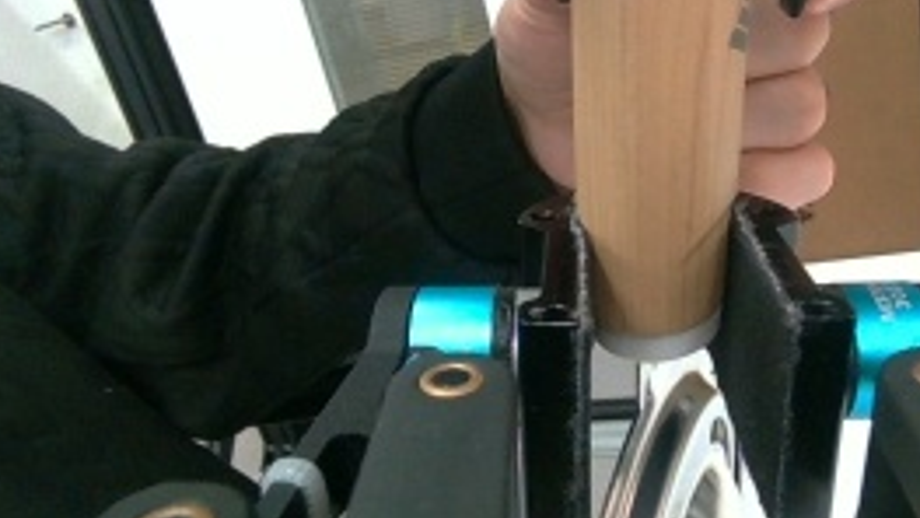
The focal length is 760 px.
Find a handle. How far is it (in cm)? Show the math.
Pixel: (655, 75)
Edges: (575, 84), (743, 84)
Span in the image = 743 - 575 = 168 px
Real span ≈ 2.1 cm
Depth = focal length * real span / span in the image = 760 * 2.1 / 168 = 9.5 cm
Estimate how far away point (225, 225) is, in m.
0.38
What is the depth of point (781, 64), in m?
0.20
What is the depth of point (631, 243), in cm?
9.8
